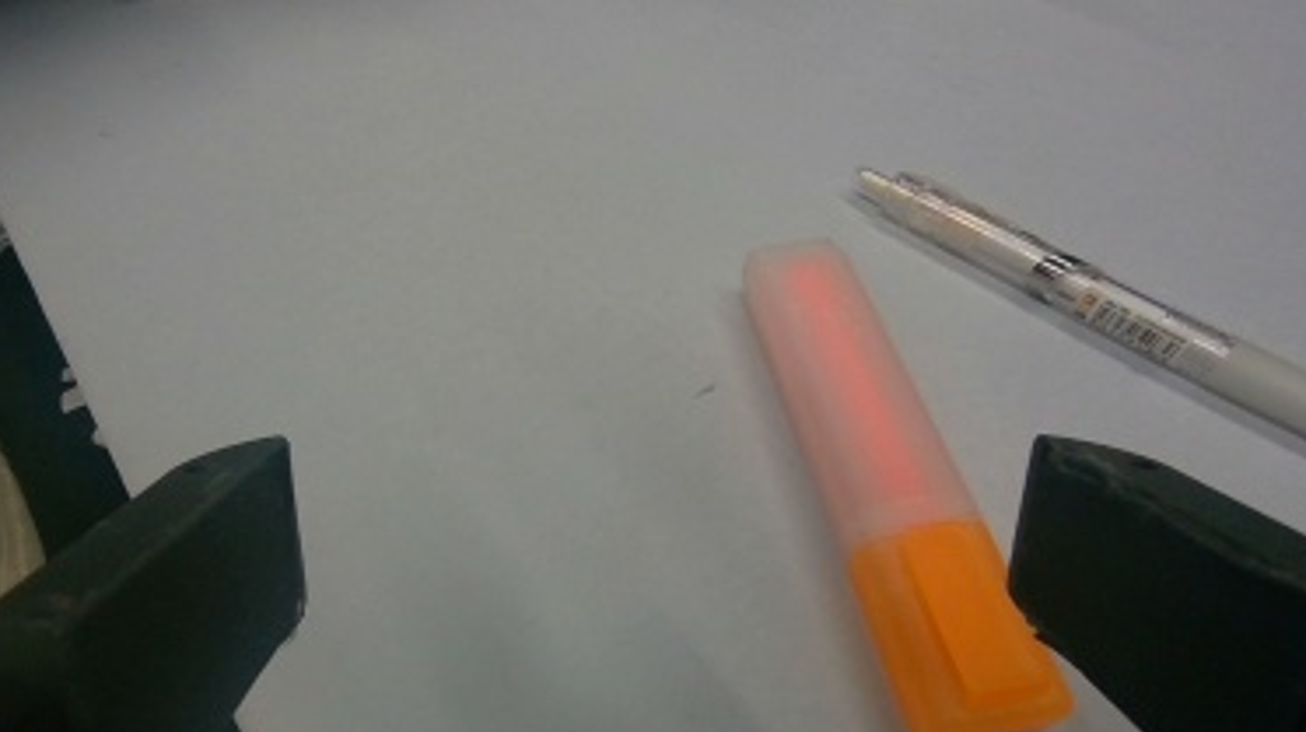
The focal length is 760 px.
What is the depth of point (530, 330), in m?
0.195
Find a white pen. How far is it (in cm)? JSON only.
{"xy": [1111, 306], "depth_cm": 17.9}
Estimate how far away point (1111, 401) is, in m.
0.174
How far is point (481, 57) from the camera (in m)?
0.266
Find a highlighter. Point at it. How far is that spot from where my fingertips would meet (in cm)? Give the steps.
Where the fingertips would meet: pixel (646, 463), depth ≈ 11.2 cm
Highlighter: pixel (901, 509), depth ≈ 14.6 cm
Forward = object depth - fingertip depth = 14.6 - 11.2 = 3.4 cm
Right of the fingertips ≈ 5.2 cm
Down from the fingertips ≈ 1.1 cm
Straight-line distance = √(forward² + right² + down²) = √(3.4² + 5.2² + 1.1²) = 6.3 cm
